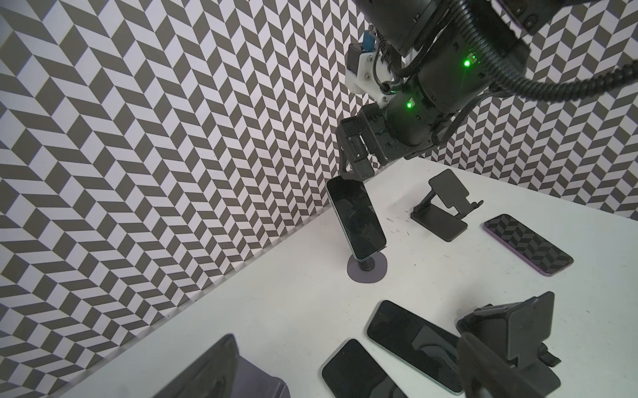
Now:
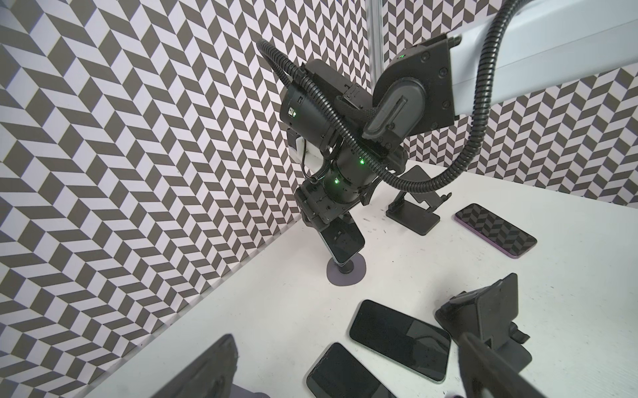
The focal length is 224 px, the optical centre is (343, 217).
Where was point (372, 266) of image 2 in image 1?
[394, 267]
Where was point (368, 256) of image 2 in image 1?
[390, 257]
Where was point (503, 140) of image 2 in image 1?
[542, 150]
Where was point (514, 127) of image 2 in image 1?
[557, 137]
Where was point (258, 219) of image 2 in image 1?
[282, 208]
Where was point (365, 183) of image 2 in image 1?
moved
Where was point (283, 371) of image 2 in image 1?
[299, 360]
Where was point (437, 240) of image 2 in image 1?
[463, 248]
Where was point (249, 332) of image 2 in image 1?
[266, 317]
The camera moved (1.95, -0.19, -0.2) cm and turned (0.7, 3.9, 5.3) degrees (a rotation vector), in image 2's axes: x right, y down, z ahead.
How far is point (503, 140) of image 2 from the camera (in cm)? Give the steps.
Same point in image 1: (542, 150)
Lens distortion: small
With the camera's turn undone = (542, 150) rotated by (-0.7, -3.9, -5.3) degrees = (509, 140)
Shift in x = 509 - 503 = 6 px, too small to triangulate
Estimated depth ≈ 60.9 cm
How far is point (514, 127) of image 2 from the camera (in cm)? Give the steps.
Same point in image 1: (557, 137)
Lens distortion: small
With the camera's turn undone = (557, 137) rotated by (-0.7, -3.9, -5.3) degrees = (521, 127)
Shift in x = 521 - 514 = 7 px, too small to triangulate
Estimated depth ≈ 57.5 cm
